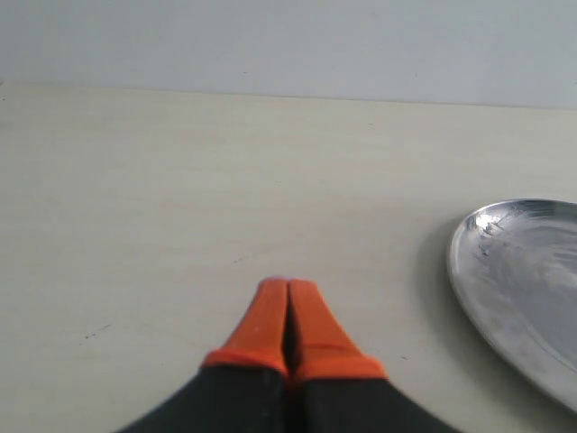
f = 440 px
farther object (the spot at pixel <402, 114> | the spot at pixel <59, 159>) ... The spot at pixel <402, 114>.
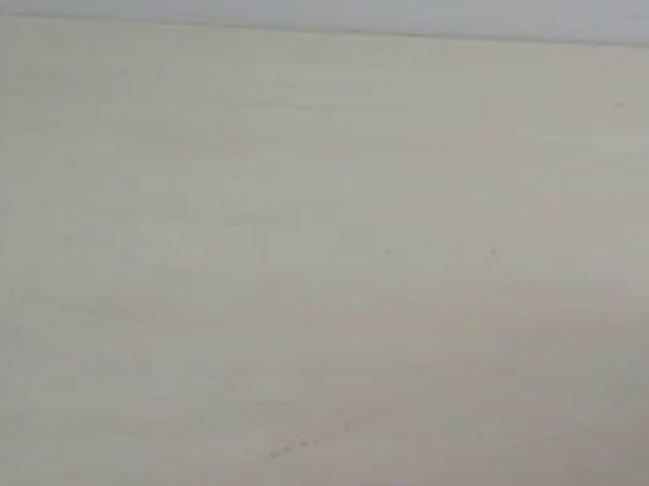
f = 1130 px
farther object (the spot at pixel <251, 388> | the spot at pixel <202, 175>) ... The spot at pixel <202, 175>.
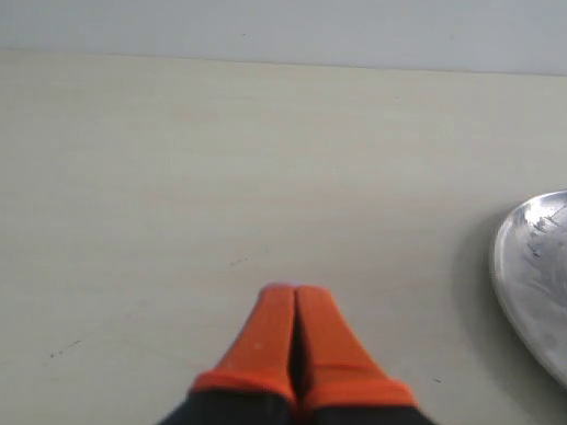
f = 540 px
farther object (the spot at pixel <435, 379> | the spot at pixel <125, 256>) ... The spot at pixel <125, 256>.
